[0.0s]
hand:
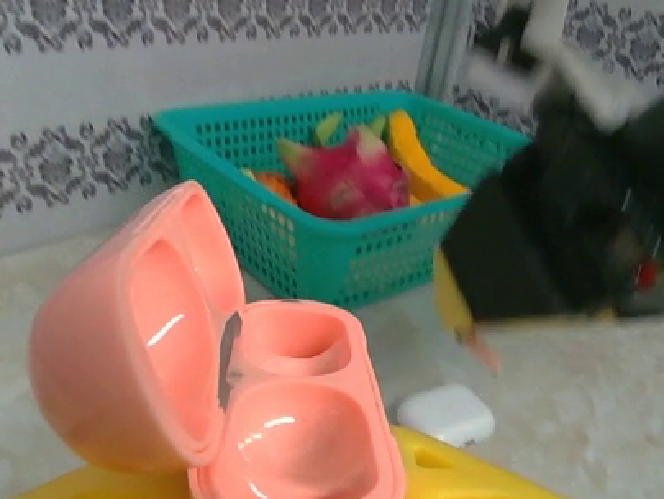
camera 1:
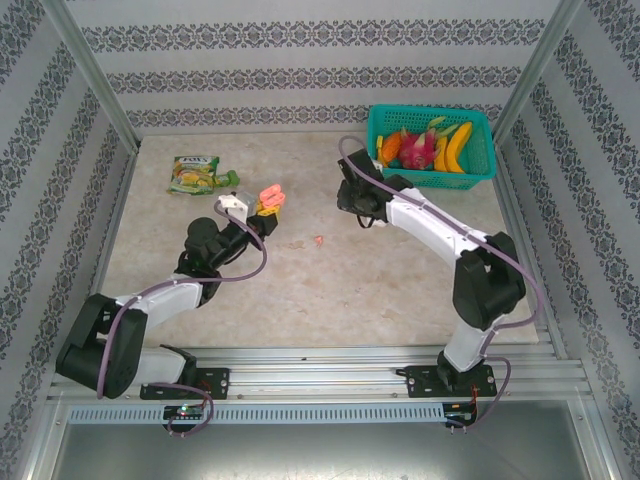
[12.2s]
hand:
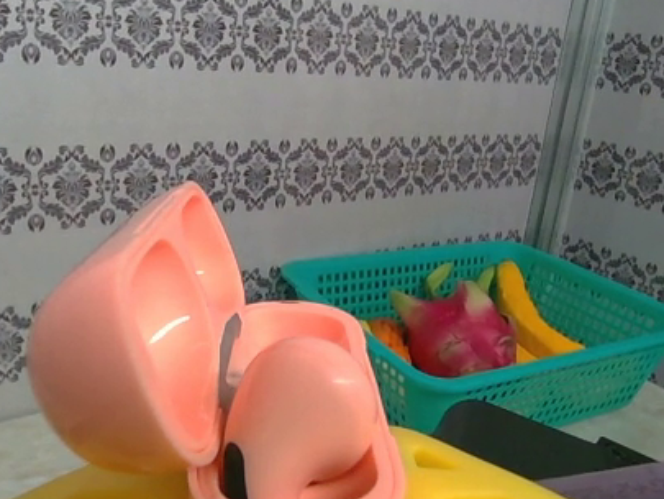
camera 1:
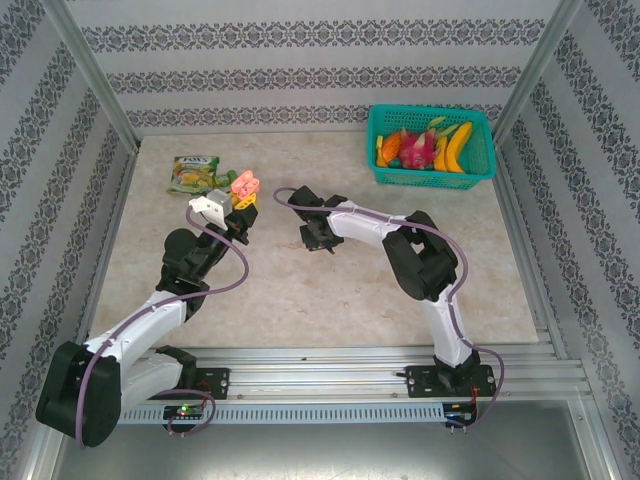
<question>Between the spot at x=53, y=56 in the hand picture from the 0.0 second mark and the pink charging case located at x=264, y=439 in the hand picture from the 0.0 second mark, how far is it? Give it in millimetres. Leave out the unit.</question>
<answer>501</answer>
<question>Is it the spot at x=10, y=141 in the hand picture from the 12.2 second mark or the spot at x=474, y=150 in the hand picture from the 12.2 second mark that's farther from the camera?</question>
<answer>spot at x=474, y=150 in the hand picture from the 12.2 second mark</answer>
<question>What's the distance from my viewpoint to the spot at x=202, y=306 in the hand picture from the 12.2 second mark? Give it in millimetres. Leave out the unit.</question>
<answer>81</answer>
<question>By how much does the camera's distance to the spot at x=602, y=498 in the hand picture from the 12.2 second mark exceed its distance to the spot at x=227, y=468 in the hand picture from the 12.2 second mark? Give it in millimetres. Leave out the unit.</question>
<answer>129</answer>
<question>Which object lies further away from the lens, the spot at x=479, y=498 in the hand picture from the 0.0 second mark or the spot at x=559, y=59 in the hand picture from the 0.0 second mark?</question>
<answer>spot at x=559, y=59 in the hand picture from the 0.0 second mark</answer>
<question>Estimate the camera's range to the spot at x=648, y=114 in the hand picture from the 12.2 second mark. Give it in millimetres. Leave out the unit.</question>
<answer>800</answer>
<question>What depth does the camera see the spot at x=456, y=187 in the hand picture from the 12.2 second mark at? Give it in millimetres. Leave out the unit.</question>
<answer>812</answer>
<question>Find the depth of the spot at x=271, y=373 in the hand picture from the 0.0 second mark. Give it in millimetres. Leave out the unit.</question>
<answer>84</answer>
